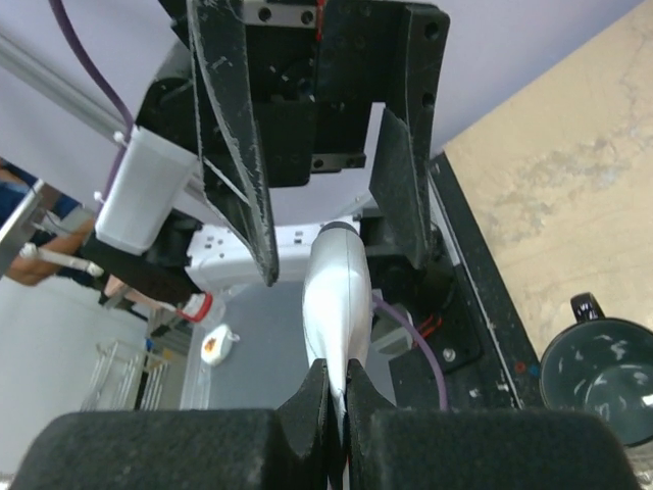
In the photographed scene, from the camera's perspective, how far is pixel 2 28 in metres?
0.593

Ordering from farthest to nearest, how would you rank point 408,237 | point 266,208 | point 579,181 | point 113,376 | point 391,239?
point 113,376
point 579,181
point 391,239
point 408,237
point 266,208

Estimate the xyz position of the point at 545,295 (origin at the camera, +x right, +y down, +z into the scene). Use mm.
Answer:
(228, 53, 450)

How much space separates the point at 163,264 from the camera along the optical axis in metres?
0.485

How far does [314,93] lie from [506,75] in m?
0.534

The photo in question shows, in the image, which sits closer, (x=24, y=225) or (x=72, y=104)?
(x=72, y=104)

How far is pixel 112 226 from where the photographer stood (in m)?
0.437

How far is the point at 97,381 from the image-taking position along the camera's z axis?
99.47 inches

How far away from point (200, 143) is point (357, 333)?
5.13 inches

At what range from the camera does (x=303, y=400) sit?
9.6 centimetres

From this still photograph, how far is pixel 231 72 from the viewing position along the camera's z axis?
7.47 inches

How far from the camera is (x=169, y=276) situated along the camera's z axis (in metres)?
0.493

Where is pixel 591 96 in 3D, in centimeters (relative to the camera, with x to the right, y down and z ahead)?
(33.3, -18.7, 54.0)

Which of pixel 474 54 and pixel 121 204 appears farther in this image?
pixel 474 54

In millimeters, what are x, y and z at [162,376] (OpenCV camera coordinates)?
(-985, 791, 2695)

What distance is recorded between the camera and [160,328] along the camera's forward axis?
1236 millimetres

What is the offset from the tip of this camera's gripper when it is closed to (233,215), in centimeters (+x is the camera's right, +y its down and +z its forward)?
(-5.0, -5.2, 7.8)

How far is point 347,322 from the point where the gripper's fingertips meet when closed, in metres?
0.014

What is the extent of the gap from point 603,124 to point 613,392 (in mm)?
322

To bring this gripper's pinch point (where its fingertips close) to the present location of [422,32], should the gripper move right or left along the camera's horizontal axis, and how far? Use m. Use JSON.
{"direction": "right", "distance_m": 0.042}

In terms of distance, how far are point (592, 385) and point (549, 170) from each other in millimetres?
274

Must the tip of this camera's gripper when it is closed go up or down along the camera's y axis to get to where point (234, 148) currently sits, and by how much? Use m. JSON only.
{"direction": "up", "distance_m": 0.079}

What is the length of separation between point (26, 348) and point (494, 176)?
100.44 inches

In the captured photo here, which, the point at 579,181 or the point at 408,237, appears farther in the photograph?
the point at 579,181

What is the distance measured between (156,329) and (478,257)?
3.239 feet

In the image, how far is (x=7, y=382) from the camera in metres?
2.198

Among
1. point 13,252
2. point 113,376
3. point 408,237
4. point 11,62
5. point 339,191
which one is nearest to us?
point 408,237
